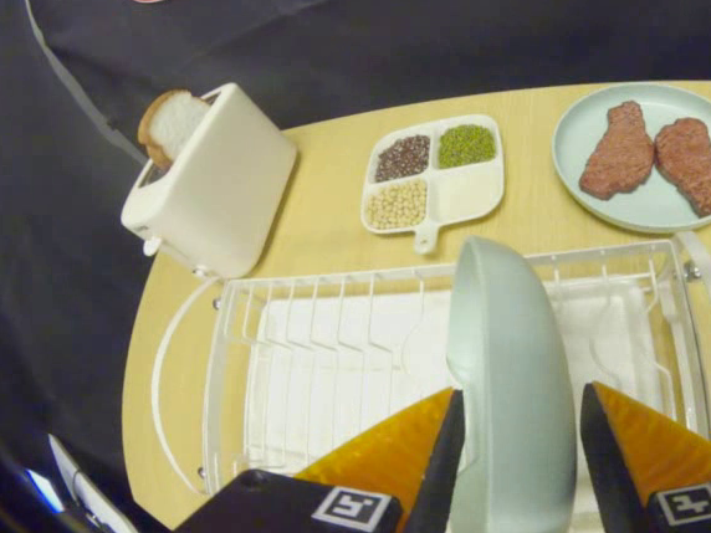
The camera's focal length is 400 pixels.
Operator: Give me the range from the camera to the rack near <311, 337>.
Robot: Looks like 0.397 metres.
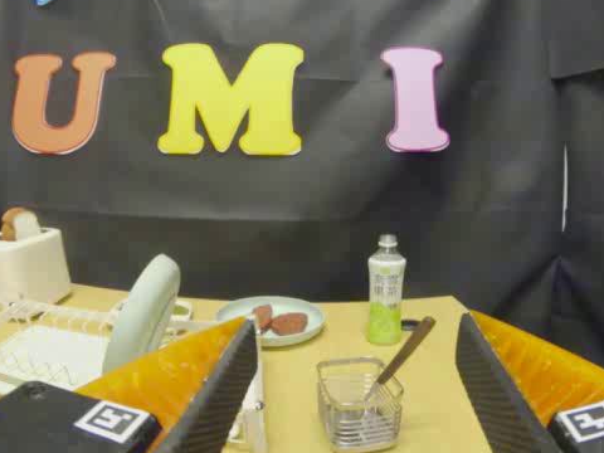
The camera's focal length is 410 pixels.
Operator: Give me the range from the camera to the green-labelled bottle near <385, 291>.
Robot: Looks like 0.629 metres.
